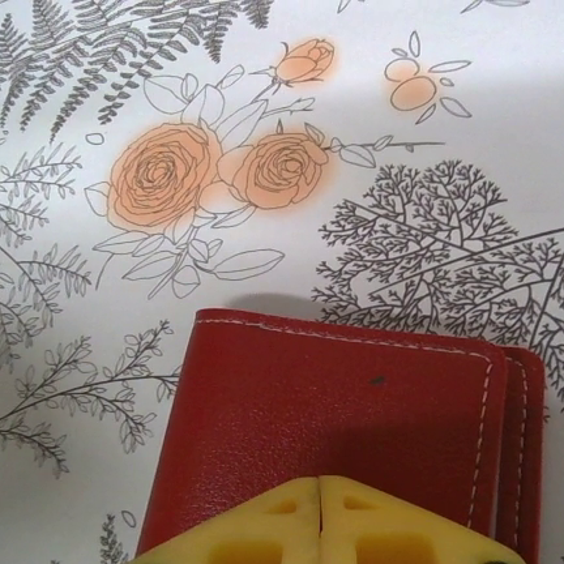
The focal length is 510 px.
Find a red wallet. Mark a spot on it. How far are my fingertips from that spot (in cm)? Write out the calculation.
Where the fingertips would meet: at (321, 507), depth ≈ 9.3 cm
Red wallet: at (428, 418), depth ≈ 8.9 cm
Forward = object depth - fingertip depth = 8.9 - 9.3 = -0.4 cm
Right of the fingertips ≈ 1.9 cm
Down from the fingertips ≈ -1.7 cm
Straight-line distance = sqrt(forward^2 + right^2 + down^2) = sqrt((-0.4)^2 + 1.9^2 + (-1.7)^2) = 2.6 cm
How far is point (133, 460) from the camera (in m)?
0.113
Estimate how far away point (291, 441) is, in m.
0.096
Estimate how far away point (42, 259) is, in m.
0.141
